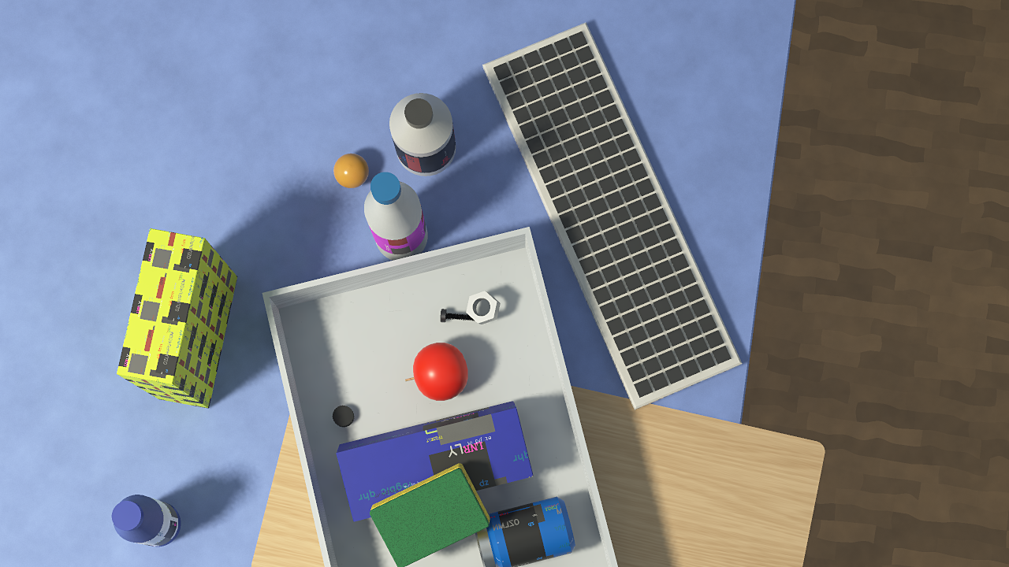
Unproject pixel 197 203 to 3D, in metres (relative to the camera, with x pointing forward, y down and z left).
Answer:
(2.003, -0.092, 0.351)

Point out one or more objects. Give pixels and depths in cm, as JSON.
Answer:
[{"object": "ball", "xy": [351, 170], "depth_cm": 196.7}, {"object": "jar", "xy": [526, 535], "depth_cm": 186.0}]

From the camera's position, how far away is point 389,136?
2015mm

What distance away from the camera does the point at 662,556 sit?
1.919 metres

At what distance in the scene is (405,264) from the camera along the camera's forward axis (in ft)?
6.277

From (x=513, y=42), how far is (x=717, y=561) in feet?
2.087

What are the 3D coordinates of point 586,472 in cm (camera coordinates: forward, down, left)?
(186.8, 20.2, -8.8)

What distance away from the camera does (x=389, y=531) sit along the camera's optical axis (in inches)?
72.50

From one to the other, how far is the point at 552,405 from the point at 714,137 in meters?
0.362

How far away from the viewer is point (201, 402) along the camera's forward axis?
191.0cm

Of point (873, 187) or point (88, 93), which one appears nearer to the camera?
point (88, 93)

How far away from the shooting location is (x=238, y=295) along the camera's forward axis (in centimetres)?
198.2

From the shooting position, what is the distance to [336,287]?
194.3 cm

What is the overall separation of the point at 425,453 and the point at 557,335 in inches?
7.50

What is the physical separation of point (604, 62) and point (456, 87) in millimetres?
172

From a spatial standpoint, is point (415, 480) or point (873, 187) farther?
point (873, 187)

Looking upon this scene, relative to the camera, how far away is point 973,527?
110.77 inches
